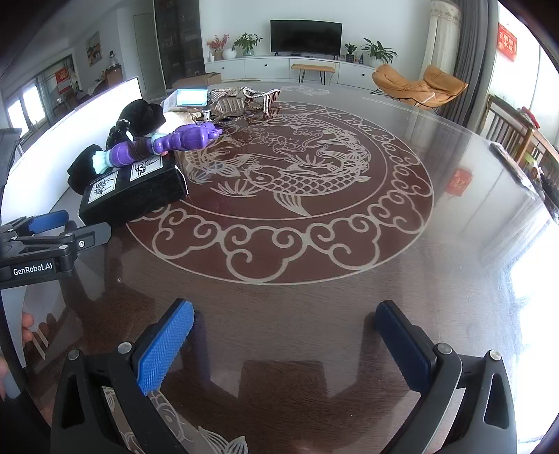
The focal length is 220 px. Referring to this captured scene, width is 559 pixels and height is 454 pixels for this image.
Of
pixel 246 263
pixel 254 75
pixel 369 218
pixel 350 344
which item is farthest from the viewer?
pixel 254 75

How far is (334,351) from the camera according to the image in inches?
3.82

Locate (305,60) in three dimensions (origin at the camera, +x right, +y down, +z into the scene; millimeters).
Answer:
(250, -2062, 1817)

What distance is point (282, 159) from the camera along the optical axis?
0.645ft

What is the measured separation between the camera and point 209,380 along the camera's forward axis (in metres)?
0.087

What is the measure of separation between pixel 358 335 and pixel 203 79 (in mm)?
2929

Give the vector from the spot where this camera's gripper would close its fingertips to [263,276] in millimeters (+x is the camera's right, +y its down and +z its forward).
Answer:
(-13, -16, -5)

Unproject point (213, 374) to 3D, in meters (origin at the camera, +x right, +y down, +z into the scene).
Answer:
(-0.035, 0.067, 0.089)

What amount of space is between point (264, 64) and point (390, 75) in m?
1.499

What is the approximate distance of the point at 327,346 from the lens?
9.9cm

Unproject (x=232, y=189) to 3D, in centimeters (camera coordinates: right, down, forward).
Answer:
(-4.2, -4.2, 17.1)

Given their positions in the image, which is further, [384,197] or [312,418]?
[384,197]

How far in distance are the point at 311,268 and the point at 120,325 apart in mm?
128

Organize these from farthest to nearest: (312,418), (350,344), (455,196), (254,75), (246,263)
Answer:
(254,75), (455,196), (246,263), (350,344), (312,418)

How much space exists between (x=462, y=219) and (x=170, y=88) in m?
3.762

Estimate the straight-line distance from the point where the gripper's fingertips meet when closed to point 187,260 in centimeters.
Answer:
6.8

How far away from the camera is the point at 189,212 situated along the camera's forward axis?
0.508 ft

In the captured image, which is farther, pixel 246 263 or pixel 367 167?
pixel 367 167

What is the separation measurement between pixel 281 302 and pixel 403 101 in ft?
6.097

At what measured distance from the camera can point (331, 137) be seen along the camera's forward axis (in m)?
0.230

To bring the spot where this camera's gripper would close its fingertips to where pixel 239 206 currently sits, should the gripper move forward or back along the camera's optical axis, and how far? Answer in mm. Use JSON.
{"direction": "forward", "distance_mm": 29}

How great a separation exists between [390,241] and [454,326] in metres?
0.077

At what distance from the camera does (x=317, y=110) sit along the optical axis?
29.0cm

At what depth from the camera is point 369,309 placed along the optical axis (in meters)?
0.111

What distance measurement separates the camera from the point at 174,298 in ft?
0.372

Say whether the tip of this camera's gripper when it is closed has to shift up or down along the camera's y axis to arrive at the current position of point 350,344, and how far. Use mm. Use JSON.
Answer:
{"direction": "down", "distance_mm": 18}

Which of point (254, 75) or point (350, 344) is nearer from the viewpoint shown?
point (350, 344)
